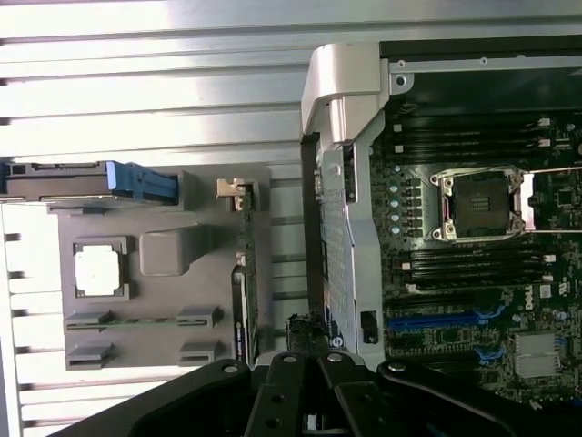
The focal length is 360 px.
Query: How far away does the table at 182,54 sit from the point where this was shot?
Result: approx. 37.0 cm
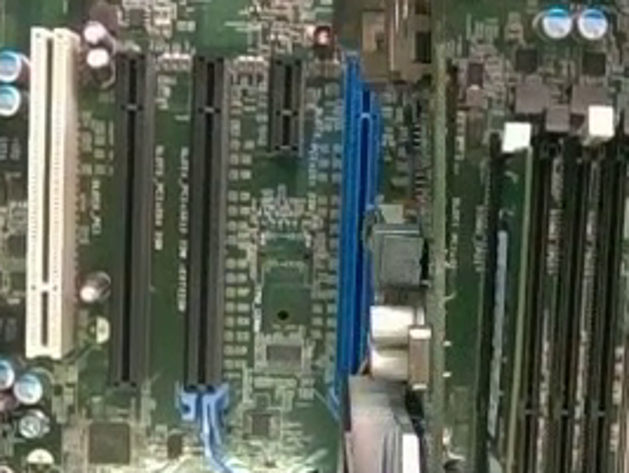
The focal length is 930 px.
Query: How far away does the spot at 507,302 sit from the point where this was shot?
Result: approx. 25.4 cm
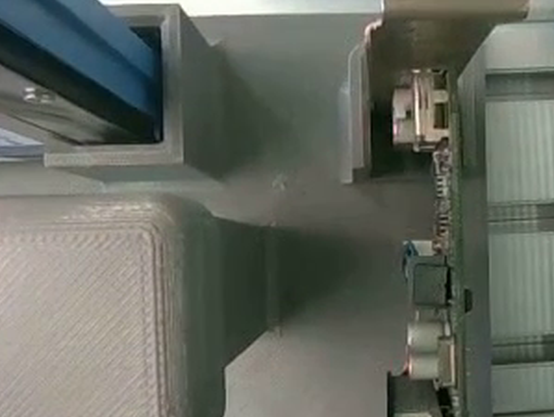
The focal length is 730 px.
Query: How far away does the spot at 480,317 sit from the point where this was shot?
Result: approx. 20.9 cm
